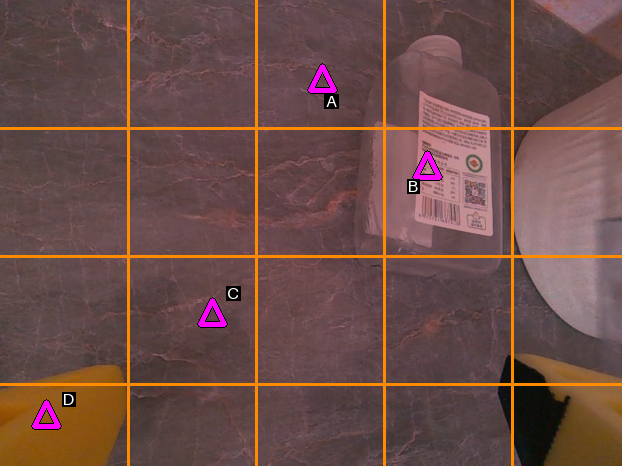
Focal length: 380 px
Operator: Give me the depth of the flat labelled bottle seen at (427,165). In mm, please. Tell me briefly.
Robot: 230 mm, roughly.
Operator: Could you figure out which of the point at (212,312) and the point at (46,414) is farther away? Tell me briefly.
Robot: That would be the point at (212,312).
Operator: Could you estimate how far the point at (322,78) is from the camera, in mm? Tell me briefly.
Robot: That's 273 mm.
